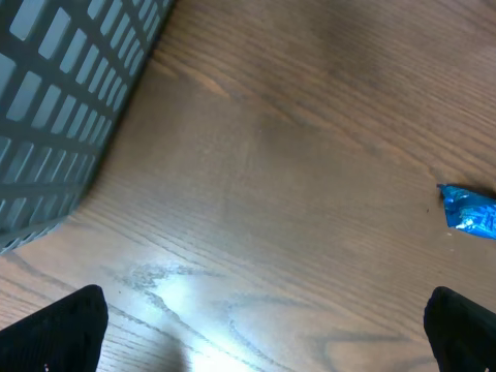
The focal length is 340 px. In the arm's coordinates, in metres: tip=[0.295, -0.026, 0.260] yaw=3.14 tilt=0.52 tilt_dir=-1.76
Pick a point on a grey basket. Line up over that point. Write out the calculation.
Grey basket: pixel (37, 60)
Where the gripper would land: (235, 229)
Gap right in the image ≈ -0.110 m
Gap up in the image ≈ 0.104 m
Image right, in the arm's axes = (cos(yaw), sin(yaw)) = (cos(3.14), sin(3.14)) = (-1.000, 0.002)
Image up, in the arm's axes = (-sin(yaw), cos(yaw)) = (-0.002, -1.000)
Move = gap right × image right + gap up × image up = -0.110 × (-1.000, 0.002) + 0.104 × (-0.002, -1.000) = (0.110, -0.104) m
New position = tip + move = (0.295, -0.026) + (0.110, -0.104) = (0.405, -0.130) m
Length of the move = √(0.110² + (-0.104)²) = 0.151 m
Lined up before moving (within 0.02 m)? 0.151 ≥ 0.02, so no
